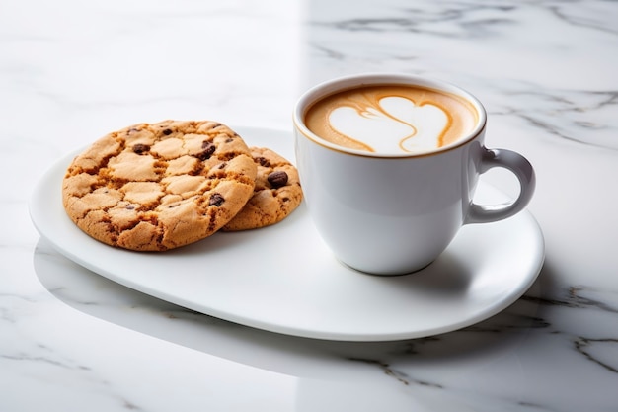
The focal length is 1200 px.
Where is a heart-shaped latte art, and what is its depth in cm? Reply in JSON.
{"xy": [393, 124], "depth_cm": 54.1}
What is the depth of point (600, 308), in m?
0.54
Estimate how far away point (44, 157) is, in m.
0.68
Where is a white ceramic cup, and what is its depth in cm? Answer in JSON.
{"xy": [398, 188], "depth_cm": 50.9}
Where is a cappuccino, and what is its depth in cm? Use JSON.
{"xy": [391, 120], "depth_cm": 54.5}
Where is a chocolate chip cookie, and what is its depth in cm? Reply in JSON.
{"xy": [159, 184], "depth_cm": 58.1}
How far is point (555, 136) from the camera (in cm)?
69.8
